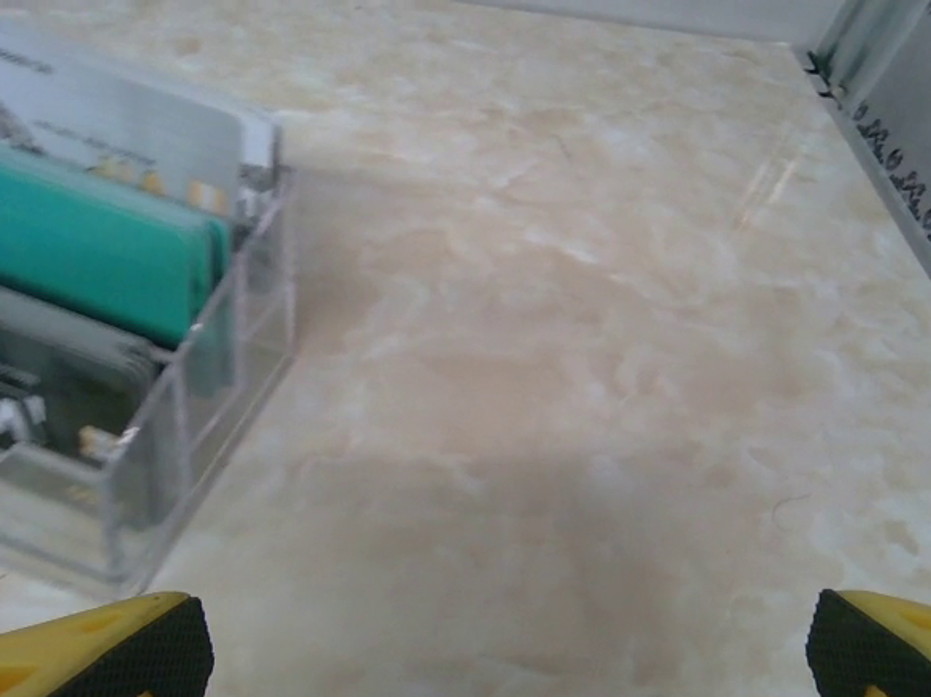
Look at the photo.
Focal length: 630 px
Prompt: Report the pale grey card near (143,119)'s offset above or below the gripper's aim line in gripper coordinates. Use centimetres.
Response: 6.5 cm up

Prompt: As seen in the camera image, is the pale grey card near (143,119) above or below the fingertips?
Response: above

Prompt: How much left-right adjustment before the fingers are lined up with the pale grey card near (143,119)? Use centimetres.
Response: 10.2 cm left

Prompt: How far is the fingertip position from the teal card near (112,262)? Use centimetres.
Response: 14.2 cm

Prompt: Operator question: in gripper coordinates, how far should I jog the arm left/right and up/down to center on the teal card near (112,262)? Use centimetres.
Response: 10.4 cm left; 3.1 cm up

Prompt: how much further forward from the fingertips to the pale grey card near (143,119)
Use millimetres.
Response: 119 mm

